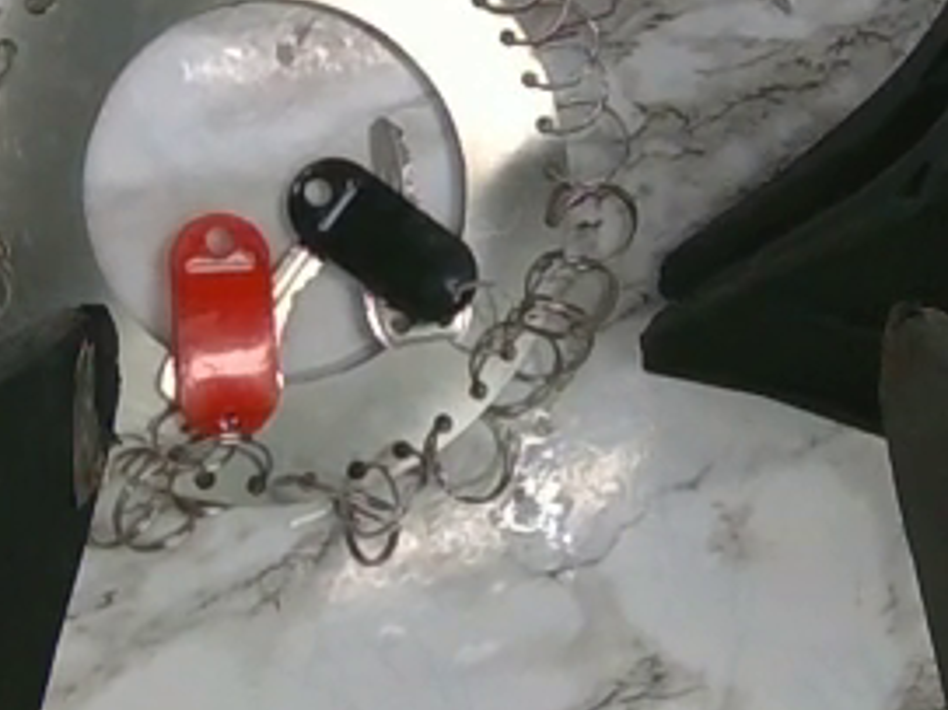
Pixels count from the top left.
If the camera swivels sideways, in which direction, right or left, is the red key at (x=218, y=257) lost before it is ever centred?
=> right
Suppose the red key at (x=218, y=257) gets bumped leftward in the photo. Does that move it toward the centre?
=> no
